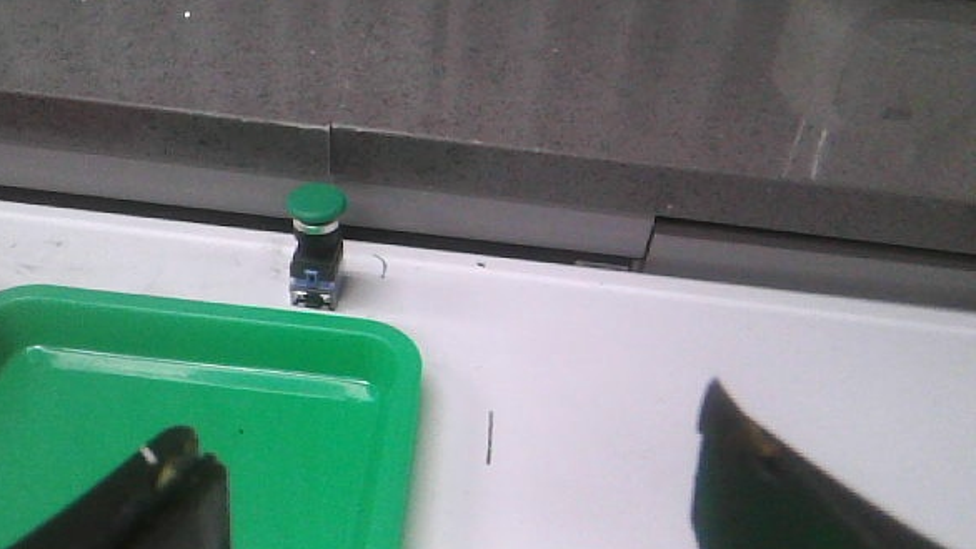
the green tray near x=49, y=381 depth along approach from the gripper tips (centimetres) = 31
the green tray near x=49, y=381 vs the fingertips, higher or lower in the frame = higher
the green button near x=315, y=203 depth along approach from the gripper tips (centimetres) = 38
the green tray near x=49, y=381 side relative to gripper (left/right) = left
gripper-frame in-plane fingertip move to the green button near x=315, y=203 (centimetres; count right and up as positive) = [-8, -8]
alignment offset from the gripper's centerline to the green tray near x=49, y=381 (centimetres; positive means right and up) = [-22, -16]
